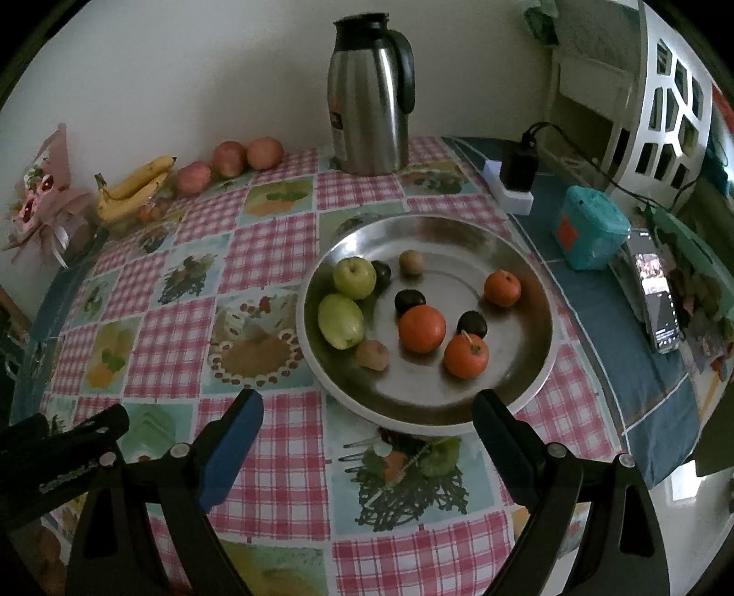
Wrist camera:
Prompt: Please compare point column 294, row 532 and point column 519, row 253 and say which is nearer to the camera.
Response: point column 294, row 532

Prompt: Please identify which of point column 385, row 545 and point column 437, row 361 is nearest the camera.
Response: point column 385, row 545

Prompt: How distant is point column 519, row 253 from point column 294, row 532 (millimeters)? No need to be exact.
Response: 317 mm

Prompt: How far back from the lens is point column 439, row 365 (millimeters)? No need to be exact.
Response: 230 mm

